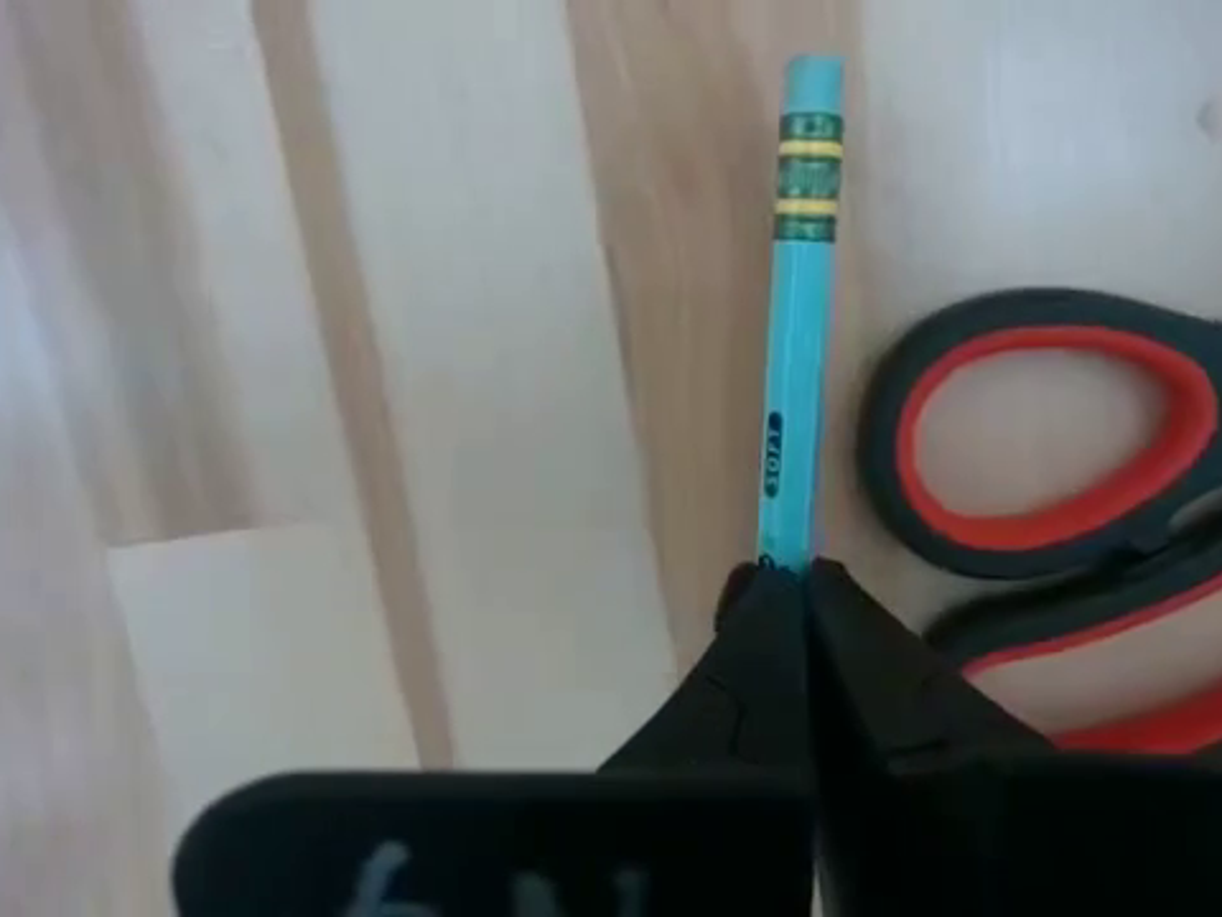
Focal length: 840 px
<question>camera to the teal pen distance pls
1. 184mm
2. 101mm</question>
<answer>2</answer>
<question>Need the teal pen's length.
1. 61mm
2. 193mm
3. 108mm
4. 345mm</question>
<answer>1</answer>
